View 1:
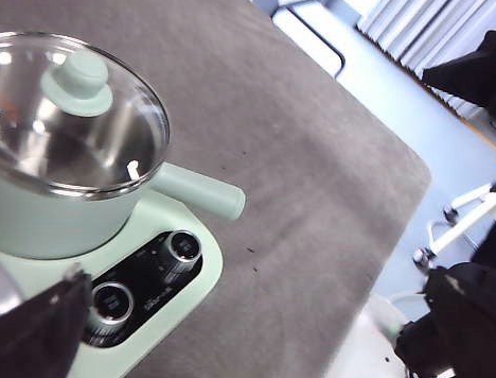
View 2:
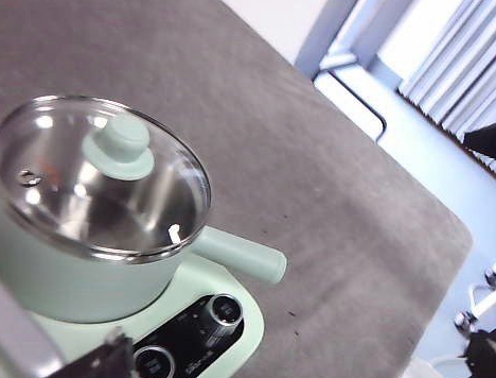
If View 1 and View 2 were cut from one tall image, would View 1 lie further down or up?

down

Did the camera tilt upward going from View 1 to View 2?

yes

